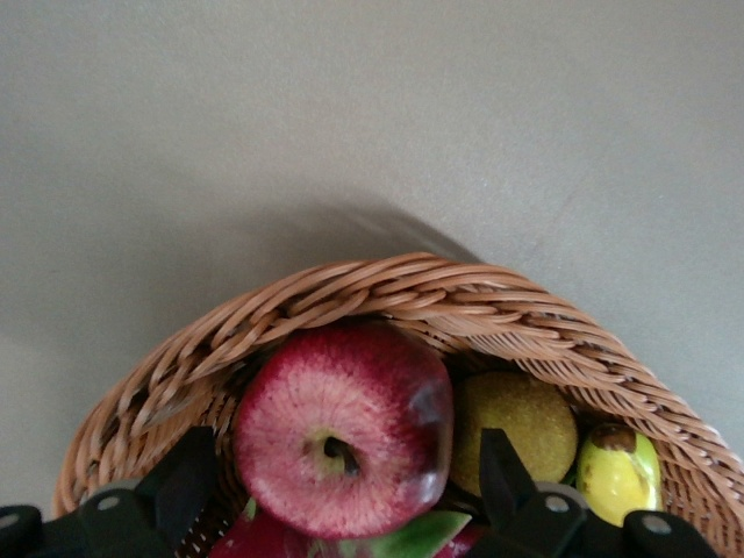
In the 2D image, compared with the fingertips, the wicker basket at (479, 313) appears higher.
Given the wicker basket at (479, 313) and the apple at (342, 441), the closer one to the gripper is the apple.
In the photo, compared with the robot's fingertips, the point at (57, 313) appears higher.
